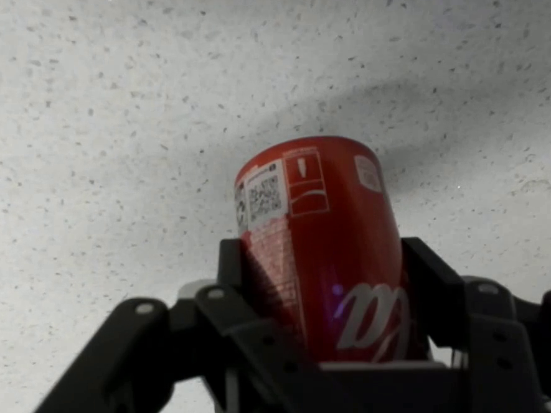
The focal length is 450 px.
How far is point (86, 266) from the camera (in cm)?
25.3
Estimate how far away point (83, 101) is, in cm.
18.8
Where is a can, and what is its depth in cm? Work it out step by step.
Location: (332, 224)
Endpoints: (246, 260), (401, 243)
Apparent size = √((401 - 246)² + (260 - 243)²) = 156 px
Real size ≈ 5.1 cm
Depth = focal length · real size / apparent size = 450 · 5.1 / 156 = 14.7 cm
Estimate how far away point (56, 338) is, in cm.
29.3
